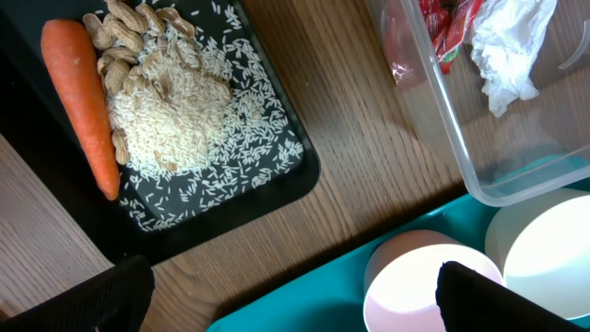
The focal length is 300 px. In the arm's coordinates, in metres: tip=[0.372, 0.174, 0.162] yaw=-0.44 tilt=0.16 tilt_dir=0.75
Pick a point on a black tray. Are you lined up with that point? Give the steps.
Black tray: at (35, 128)
Going straight down, the gripper lands at: (283, 147)
Offset right in the picture ~ -0.188 m
Offset up in the picture ~ 0.020 m
Picture right, in the arm's axes = (cos(yaw), sin(yaw)) = (cos(-0.44), sin(-0.44)) = (0.905, -0.426)
Picture up, in the arm's axes = (-sin(yaw), cos(yaw)) = (0.426, 0.905)
Move = offset right * picture right + offset up * picture up = -0.188 * (0.905, -0.426) + 0.020 * (0.426, 0.905) = (-0.162, 0.098) m
New position = tip + move = (0.372, 0.174) + (-0.162, 0.098) = (0.210, 0.272) m
Length of the move = sqrt((-0.162)**2 + 0.098**2) = 0.189 m
Lined up (within 0.02 m)? 0.189 >= 0.02, so no
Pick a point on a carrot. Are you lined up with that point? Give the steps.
Carrot: at (66, 41)
Going straight down, the gripper lands at: (283, 147)
Offset right in the picture ~ -0.144 m
Offset up in the picture ~ 0.080 m
Picture right, in the arm's axes = (cos(yaw), sin(yaw)) = (cos(-0.44), sin(-0.44)) = (0.905, -0.426)
Picture up, in the arm's axes = (-sin(yaw), cos(yaw)) = (0.426, 0.905)
Move = offset right * picture right + offset up * picture up = -0.144 * (0.905, -0.426) + 0.080 * (0.426, 0.905) = (-0.096, 0.134) m
New position = tip + move = (0.372, 0.174) + (-0.096, 0.134) = (0.276, 0.308) m
Length of the move = sqrt((-0.096)**2 + 0.134**2) = 0.165 m
Lined up (within 0.02 m)? 0.165 >= 0.02, so no
